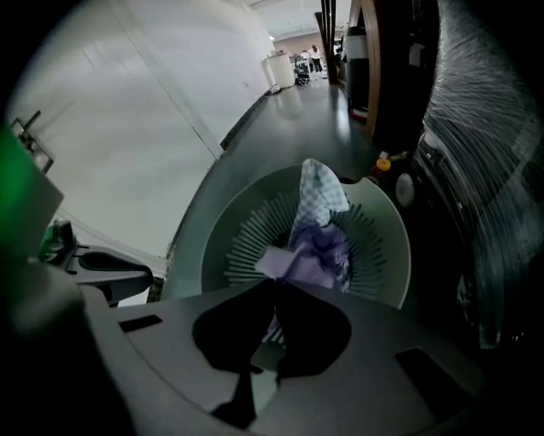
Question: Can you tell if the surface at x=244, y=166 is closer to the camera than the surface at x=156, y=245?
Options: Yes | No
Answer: No

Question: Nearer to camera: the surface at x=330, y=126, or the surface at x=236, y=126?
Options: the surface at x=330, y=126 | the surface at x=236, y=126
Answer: the surface at x=330, y=126

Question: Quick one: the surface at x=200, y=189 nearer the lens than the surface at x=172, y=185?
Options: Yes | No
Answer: No

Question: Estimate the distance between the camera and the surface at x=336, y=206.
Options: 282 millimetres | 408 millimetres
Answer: 282 millimetres

